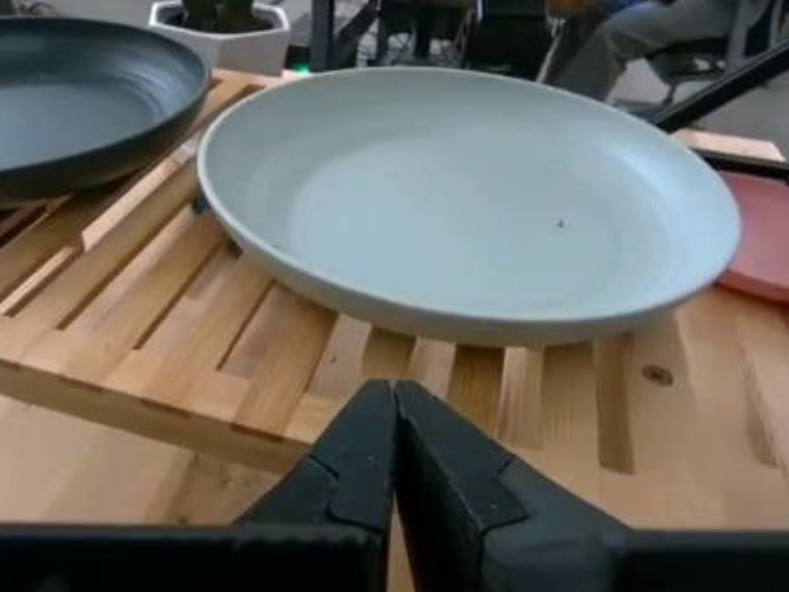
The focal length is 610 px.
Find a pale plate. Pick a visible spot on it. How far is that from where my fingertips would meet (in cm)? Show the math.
Where the fingertips would meet: at (399, 409), depth: about 11.0 cm
Pale plate: at (456, 201), depth: about 25.0 cm
Forward = object depth - fingertip depth = 25.0 - 11.0 = 14.0 cm
Right of the fingertips: about 3.7 cm
Down from the fingertips: about -6.1 cm
Distance = sqrt(forward^2 + right^2 + down^2) = sqrt(14.0^2 + 3.7^2 + (-6.1)^2) = 15.7 cm
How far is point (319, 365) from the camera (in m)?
0.179
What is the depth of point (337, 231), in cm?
22.9
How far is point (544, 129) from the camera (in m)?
0.277
